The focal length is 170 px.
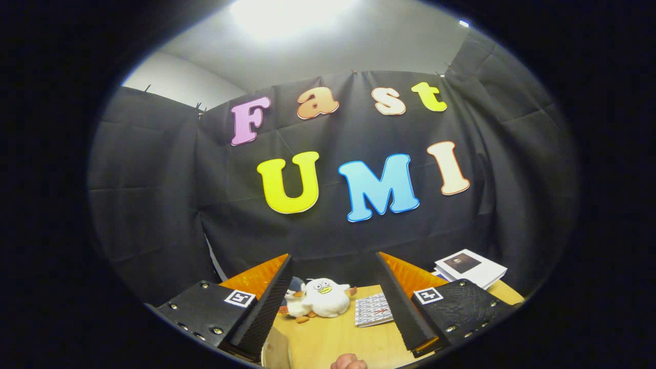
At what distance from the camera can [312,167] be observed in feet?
2.663

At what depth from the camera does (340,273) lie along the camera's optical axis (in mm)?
766

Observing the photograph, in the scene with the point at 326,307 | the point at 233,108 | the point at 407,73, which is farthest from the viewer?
the point at 233,108

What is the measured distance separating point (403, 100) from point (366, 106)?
219 millimetres

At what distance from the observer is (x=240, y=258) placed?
33.06 inches

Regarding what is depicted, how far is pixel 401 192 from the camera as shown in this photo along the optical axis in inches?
29.38

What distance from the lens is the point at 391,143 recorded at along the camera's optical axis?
0.758 m

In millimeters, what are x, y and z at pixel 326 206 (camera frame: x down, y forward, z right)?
(85, 793, -36)

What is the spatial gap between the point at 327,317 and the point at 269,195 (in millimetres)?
709

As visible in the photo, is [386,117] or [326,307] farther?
[386,117]

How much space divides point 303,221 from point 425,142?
766 mm

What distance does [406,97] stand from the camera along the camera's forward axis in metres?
0.742

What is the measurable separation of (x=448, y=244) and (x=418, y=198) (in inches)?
13.66

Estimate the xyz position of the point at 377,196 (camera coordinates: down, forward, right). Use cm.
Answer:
(2.9, 76.2, 20.3)

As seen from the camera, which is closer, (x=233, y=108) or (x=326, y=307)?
(x=326, y=307)

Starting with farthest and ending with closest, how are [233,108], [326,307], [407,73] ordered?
[233,108]
[407,73]
[326,307]

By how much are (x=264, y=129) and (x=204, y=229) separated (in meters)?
0.861

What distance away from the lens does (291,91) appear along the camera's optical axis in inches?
32.96

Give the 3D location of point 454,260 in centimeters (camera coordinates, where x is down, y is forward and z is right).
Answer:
(31.3, 48.0, 47.4)

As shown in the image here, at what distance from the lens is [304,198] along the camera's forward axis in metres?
0.811

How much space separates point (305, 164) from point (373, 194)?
36.8 cm

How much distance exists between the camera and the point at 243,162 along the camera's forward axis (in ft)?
2.817

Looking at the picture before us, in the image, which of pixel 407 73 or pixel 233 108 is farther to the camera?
pixel 233 108
